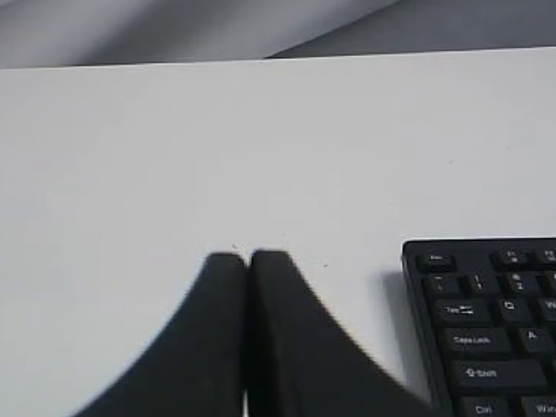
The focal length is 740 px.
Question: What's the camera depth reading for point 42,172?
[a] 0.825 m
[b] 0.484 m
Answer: b

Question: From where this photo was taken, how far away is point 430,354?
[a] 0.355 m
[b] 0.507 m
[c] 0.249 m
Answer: a

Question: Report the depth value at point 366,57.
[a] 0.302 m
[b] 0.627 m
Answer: b

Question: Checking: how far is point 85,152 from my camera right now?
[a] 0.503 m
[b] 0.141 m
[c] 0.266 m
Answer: a

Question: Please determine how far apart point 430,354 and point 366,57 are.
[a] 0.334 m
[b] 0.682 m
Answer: a

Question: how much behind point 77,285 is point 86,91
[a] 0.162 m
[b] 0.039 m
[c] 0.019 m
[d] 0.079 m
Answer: a

